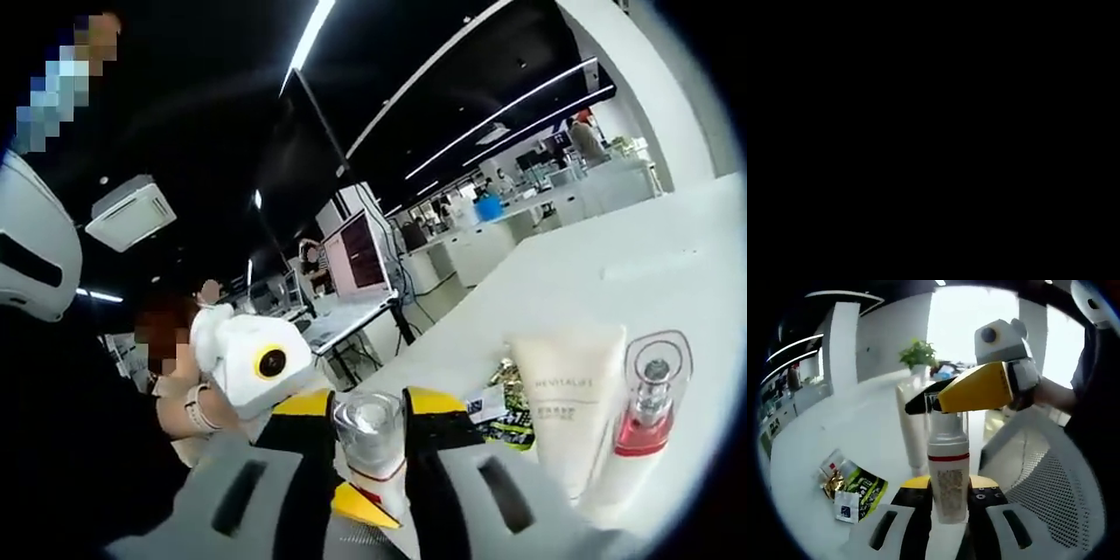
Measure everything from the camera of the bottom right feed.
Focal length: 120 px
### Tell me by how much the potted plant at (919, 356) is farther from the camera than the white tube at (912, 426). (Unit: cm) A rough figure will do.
around 73 centimeters

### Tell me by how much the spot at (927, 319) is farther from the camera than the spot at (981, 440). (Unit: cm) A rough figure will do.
around 141 centimeters

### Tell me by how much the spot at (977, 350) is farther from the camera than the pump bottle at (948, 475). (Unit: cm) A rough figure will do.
around 7 centimeters

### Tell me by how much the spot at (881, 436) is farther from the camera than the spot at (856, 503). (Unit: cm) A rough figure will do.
around 18 centimeters

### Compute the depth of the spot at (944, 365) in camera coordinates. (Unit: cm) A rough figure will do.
around 92 centimeters

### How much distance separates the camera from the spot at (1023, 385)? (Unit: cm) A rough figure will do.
around 8 centimeters

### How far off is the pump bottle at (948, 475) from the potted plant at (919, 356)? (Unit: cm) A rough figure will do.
around 103 centimeters

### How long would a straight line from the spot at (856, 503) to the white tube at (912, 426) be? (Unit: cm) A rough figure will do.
around 19 centimeters

